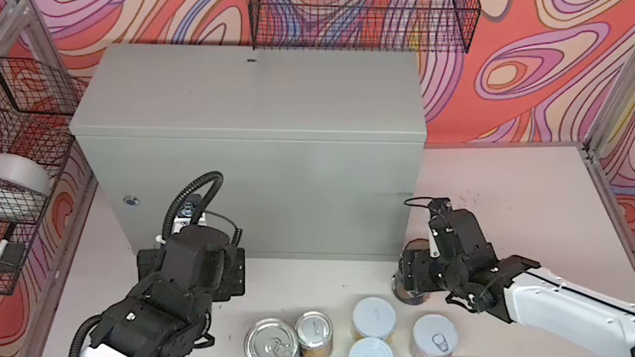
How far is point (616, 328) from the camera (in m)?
0.511
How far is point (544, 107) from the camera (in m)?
1.225
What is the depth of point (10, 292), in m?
0.697
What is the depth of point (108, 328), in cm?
51.6
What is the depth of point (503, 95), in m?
1.193
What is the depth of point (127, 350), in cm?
50.0
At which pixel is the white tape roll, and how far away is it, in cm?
(0, 183), 70.3 cm
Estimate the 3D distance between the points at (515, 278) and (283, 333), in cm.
36.7
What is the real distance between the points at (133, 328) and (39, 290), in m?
0.634
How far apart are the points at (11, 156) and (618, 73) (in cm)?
118.4
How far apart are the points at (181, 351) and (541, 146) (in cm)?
105.4
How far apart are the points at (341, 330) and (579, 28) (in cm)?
77.6
